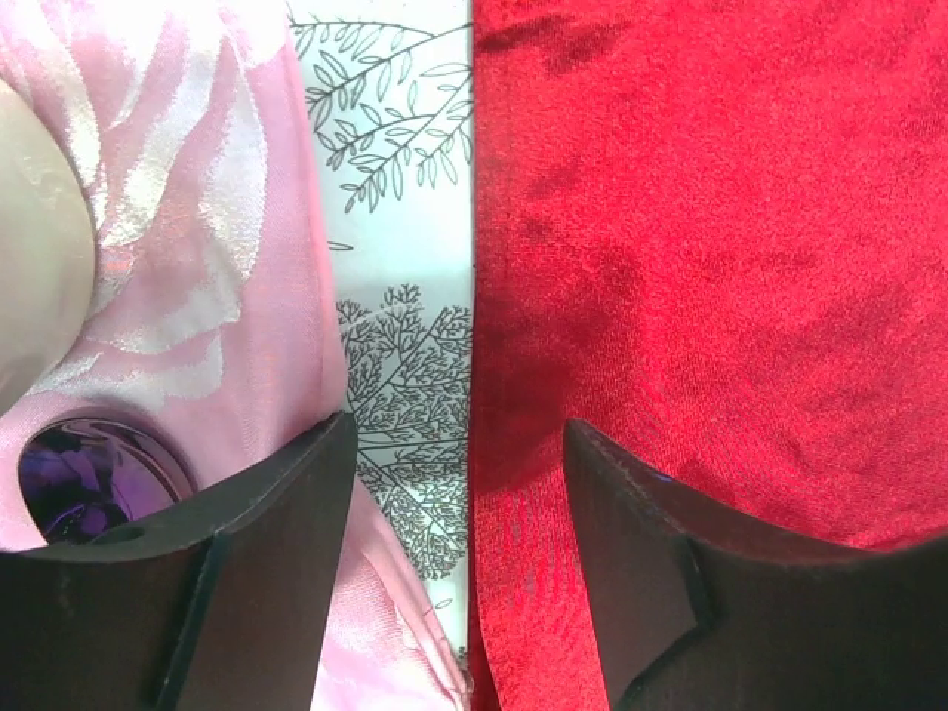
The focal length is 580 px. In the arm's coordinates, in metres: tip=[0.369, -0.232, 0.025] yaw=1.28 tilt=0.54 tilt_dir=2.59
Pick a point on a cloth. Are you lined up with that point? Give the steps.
Cloth: pixel (713, 178)
Spot straight below the gripper: (453, 421)
Gap right in the picture ~ 0.062 m
Gap up in the picture ~ 0.062 m
Picture right, in the arm's axes = (cos(yaw), sin(yaw)) = (cos(1.28), sin(1.28)) = (0.287, 0.958)
Picture up, in the arm's axes = (-sin(yaw), cos(yaw)) = (-0.958, 0.287)
Move = gap right * picture right + gap up * picture up = 0.062 * (0.287, 0.958) + 0.062 * (-0.958, 0.287) = (-0.042, 0.077) m
Target = tip + move = (0.369, -0.232) + (-0.042, 0.077) = (0.327, -0.155) m
Length of the move = sqrt((-0.042)**2 + 0.077**2) = 0.088 m
Lined up (within 0.02 m)? 0.088 >= 0.02, so no
